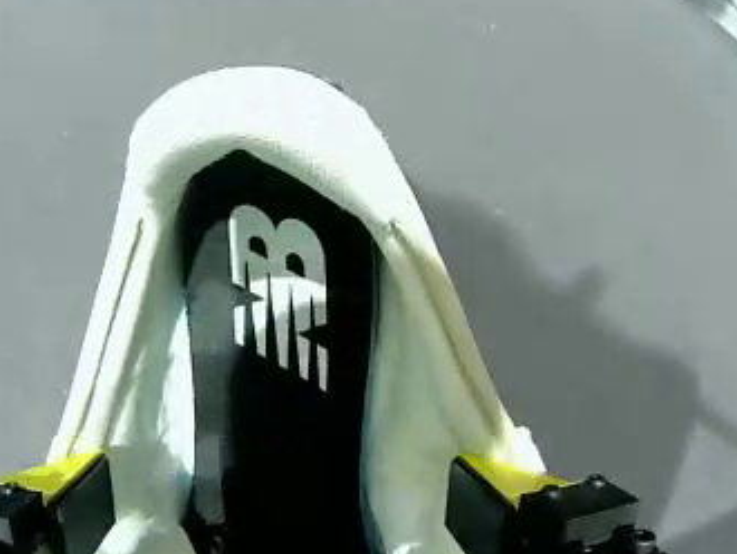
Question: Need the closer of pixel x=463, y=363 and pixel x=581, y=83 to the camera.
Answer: The nearer one is pixel x=463, y=363.

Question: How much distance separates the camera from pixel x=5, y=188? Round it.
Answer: Depth: 7 inches.

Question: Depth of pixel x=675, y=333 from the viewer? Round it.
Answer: It's about 8 inches away.

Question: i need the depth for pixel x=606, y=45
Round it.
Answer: It's 8 inches away.

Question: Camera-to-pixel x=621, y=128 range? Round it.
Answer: Somewhere near 8 inches.

